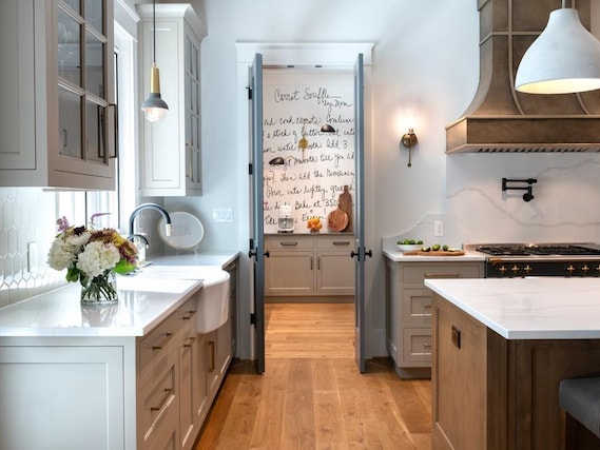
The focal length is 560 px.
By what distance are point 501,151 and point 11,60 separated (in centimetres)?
348

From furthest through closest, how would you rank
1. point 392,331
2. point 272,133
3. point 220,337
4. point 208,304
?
point 272,133 > point 392,331 > point 220,337 > point 208,304

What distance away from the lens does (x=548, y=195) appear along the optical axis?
4.31 meters

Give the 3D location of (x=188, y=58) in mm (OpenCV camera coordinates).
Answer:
(-752, -1122, 3795)

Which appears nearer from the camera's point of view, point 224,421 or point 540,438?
point 540,438

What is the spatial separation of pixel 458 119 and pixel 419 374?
1840 millimetres

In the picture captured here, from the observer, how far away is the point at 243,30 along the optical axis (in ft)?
14.0

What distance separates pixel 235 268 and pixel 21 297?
2.10 meters

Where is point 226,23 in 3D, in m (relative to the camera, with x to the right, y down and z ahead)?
(-0.56, -1.52, 4.26)

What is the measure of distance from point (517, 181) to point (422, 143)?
2.54 feet

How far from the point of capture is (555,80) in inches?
81.0

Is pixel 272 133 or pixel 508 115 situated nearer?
pixel 508 115

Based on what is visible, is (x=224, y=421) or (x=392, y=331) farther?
(x=392, y=331)

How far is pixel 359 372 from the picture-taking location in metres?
3.97

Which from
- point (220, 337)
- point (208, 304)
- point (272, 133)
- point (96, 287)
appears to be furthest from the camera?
point (272, 133)

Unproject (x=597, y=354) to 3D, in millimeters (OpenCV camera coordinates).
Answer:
(959, 418, 1812)

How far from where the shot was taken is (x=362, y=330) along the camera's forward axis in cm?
393

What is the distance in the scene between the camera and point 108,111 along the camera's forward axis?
2160mm

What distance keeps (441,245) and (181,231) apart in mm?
1934

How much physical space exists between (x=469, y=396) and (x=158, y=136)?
251cm

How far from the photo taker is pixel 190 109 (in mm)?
3845

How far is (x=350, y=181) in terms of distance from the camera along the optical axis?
6837mm

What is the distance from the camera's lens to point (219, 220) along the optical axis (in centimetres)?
430
